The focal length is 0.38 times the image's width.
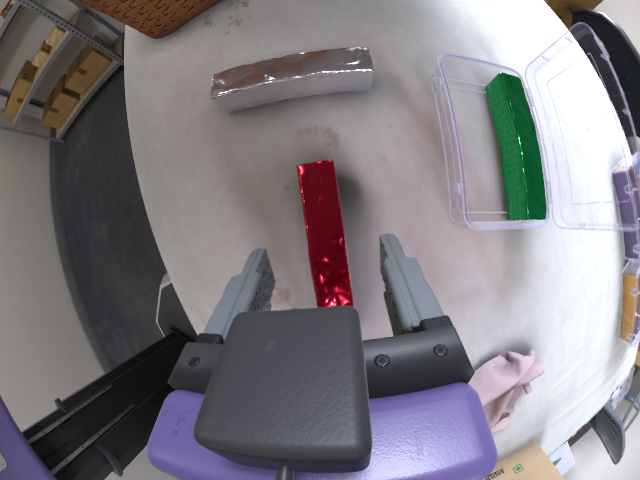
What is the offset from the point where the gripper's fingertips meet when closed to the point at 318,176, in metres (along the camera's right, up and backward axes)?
(-0.004, 0.062, -0.024)

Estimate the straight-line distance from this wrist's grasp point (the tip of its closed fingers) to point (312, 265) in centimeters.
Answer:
3.0

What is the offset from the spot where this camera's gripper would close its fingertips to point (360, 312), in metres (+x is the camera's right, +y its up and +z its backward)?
(0.036, -0.057, -0.066)

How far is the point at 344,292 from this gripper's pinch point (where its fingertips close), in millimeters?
43

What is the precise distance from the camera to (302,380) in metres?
0.038

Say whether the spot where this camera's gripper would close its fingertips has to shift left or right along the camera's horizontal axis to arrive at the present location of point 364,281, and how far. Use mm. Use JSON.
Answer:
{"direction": "right", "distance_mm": 39}

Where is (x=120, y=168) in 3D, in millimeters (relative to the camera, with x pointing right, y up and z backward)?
(-1207, 433, -1070)

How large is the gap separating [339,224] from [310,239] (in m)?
0.025

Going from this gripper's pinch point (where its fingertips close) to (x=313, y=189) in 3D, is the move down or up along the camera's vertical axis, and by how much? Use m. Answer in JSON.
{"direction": "up", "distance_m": 0.051}

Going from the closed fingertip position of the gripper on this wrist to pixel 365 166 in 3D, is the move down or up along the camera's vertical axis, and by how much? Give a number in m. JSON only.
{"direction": "up", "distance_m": 0.081}

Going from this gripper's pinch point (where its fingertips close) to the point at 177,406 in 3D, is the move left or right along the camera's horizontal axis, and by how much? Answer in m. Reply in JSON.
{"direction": "left", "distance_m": 0.045}

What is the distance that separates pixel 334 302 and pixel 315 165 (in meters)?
0.108

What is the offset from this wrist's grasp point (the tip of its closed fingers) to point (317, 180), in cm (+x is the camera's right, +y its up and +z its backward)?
(-0.5, 5.8, -2.4)

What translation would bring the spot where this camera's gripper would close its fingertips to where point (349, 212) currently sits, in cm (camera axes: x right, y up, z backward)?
(2.4, 3.8, -6.1)

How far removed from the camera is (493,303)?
0.209m

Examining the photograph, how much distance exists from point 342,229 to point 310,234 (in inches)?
0.97

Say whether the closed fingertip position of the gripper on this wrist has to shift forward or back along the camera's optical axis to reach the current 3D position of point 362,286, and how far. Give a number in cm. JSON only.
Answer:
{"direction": "forward", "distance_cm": 6.4}

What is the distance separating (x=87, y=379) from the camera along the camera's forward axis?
0.929 m

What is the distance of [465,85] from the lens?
197 mm

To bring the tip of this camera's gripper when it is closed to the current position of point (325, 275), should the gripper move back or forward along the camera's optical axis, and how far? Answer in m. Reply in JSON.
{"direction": "forward", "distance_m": 0.027}
